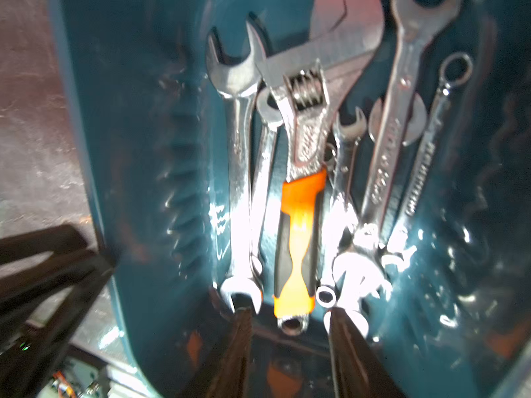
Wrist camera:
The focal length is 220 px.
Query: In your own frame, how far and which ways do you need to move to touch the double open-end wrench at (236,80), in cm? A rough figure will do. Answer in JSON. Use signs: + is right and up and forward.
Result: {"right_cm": -3, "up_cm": 9, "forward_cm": 7}
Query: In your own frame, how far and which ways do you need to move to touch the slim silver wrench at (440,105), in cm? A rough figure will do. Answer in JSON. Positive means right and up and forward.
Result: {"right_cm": 7, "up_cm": 8, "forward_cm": 5}
